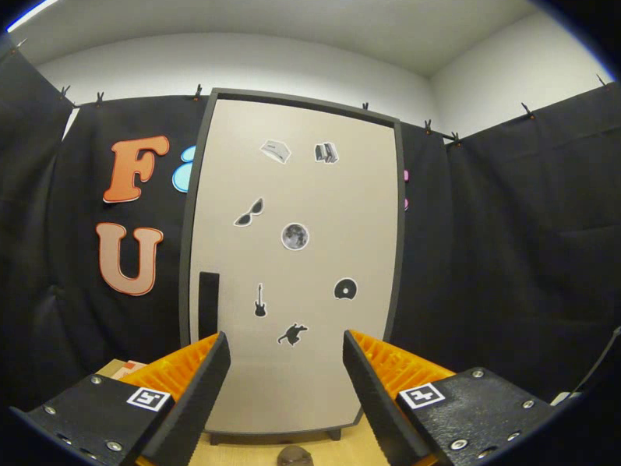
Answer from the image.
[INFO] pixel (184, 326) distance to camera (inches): 12.9
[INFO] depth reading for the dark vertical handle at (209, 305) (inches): 12.7
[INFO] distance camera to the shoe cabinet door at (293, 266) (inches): 14.9
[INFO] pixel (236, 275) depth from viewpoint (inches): 14.0
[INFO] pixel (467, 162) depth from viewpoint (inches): 41.5
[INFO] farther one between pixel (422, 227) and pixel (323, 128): pixel (422, 227)
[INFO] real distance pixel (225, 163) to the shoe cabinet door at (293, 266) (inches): 8.2
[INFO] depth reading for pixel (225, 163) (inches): 14.1
